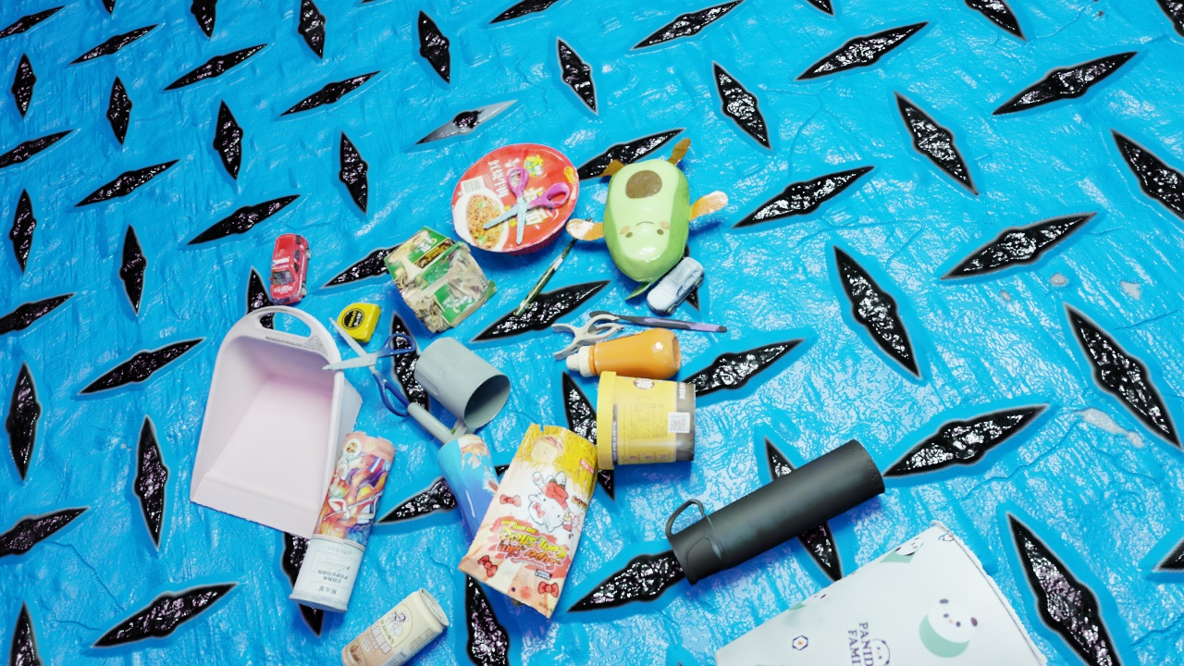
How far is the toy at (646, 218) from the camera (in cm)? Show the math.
Opposite edges: (578, 240), (689, 139)
Physical span ≈ 20.9 cm
Span in the image = √((689 - 578)² + (240 - 139)²) = 150 px
Focal length ≈ 850 px
Depth = focal length · physical span / span in the image = 850 · 20.9 / 150 = 118.4 cm
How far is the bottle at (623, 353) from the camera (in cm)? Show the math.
Opposite edges: (567, 357), (681, 356)
Physical span ≈ 14.8 cm
Span in the image = √((681 - 567)² + (357 - 356)²) = 114 px
Depth = focal length · physical span / span in the image = 850 · 14.8 / 114 = 110.4 cm
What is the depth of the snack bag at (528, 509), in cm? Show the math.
Opposite edges: (576, 434), (500, 593)
Physical span ≈ 20.7 cm
Span in the image = √((576 - 500)² + (593 - 434)²) = 176 px
Depth = focal length · physical span / span in the image = 850 · 20.7 / 176 = 100.0 cm
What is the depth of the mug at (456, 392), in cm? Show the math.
Opposite edges: (416, 361), (493, 418)
Physical span ≈ 12.7 cm
Span in the image = √((493 - 416)² + (418 - 361)²) = 96 px
Depth = focal length · physical span / span in the image = 850 · 12.7 / 96 = 112.4 cm
